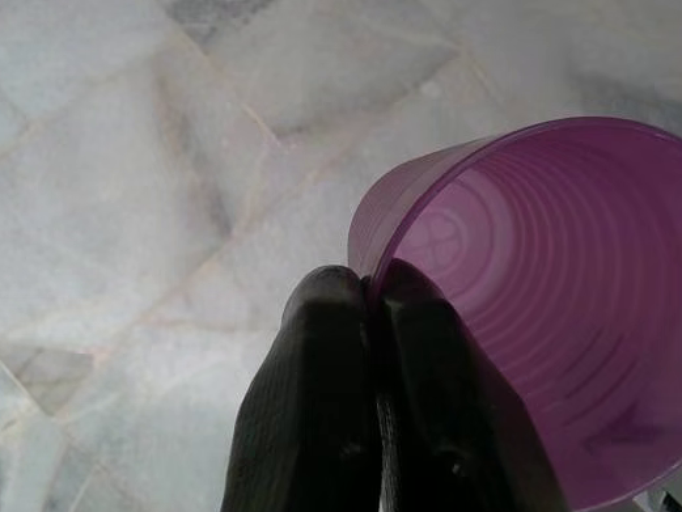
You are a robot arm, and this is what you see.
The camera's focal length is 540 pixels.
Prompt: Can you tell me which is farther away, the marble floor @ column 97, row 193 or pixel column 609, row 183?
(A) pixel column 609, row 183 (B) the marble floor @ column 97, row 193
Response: (B)

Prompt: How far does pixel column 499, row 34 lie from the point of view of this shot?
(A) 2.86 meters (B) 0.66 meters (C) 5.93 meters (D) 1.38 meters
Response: (B)

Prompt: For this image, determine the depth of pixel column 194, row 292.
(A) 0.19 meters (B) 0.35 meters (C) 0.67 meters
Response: (C)

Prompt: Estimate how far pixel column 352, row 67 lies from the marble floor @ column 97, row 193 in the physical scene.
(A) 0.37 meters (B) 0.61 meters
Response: (A)

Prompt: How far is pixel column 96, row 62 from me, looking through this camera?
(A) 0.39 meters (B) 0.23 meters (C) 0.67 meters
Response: (C)

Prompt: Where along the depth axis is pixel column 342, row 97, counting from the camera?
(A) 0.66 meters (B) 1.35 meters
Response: (A)

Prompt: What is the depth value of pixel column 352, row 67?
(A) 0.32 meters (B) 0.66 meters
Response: (B)

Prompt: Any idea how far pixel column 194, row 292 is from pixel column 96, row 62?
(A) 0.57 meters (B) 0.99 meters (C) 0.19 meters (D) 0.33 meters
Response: (D)

